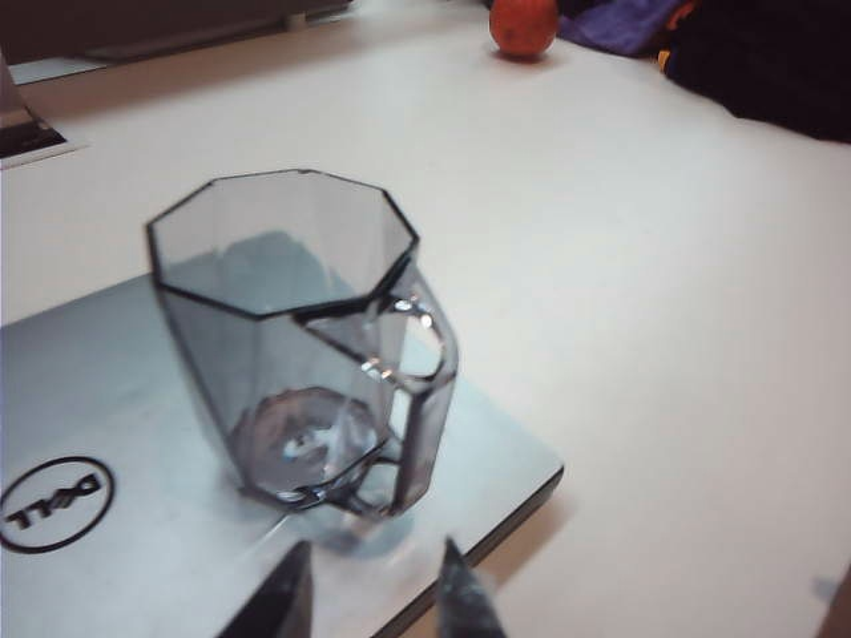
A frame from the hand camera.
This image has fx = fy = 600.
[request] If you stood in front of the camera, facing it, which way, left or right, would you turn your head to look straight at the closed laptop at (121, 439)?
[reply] right
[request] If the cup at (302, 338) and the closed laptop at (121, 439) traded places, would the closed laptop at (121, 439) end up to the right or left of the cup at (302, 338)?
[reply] right
